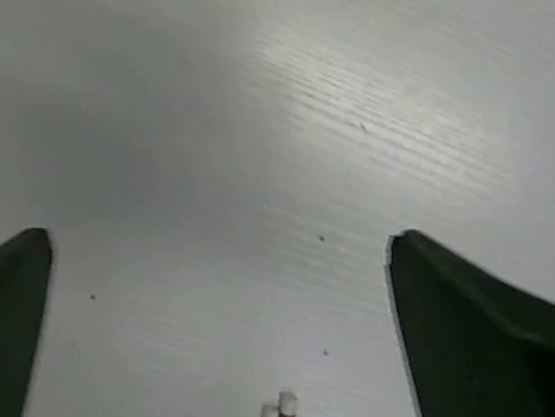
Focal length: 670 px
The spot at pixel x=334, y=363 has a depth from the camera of 12.8 inches.
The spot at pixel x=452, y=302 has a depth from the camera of 4.3 inches.
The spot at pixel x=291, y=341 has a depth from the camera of 12.6 inches.
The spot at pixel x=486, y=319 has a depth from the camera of 3.8 inches.
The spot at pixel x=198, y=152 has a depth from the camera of 11.7 inches.
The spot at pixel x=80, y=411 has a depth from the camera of 12.6 inches.
